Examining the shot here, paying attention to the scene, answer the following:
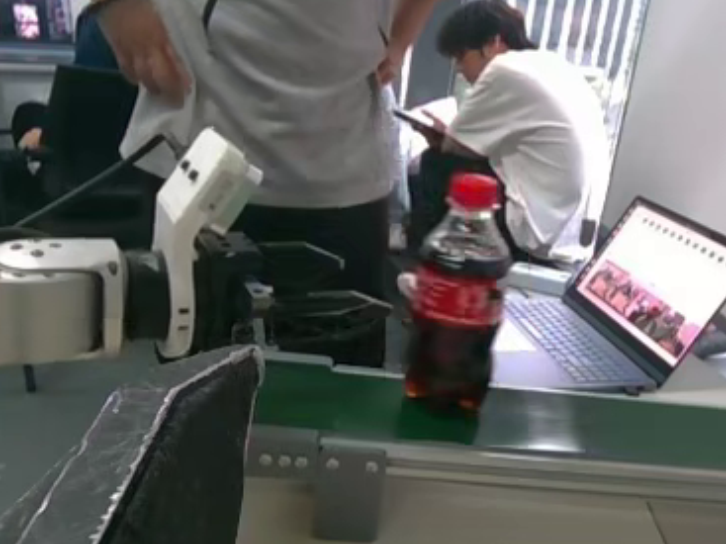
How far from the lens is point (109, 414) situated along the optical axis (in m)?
0.08

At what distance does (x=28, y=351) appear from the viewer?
38.9cm

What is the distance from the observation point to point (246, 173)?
428 mm

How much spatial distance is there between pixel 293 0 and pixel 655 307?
691 mm

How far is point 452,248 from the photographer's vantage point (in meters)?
0.49

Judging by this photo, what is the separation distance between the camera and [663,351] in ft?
3.69

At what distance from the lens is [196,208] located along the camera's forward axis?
42.0 centimetres

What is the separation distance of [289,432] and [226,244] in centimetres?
11.7

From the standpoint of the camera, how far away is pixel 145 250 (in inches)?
17.58

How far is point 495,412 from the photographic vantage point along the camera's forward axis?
0.54 meters

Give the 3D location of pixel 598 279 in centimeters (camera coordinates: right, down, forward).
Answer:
(40.3, 1.4, 130.2)

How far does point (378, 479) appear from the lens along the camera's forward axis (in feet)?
1.57

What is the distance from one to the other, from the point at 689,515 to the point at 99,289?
0.43m

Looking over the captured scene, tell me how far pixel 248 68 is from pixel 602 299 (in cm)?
68.2

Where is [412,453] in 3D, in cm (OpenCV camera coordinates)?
(3.1, 11.3, 48.3)

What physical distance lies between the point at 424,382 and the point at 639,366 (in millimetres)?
723

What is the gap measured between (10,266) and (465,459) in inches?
10.94

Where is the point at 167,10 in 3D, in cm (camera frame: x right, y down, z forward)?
(-23.7, -32.0, 99.5)
